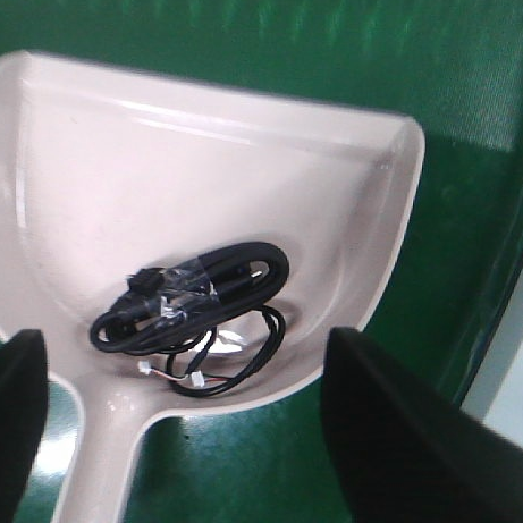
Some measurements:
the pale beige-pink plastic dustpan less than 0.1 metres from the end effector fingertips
no

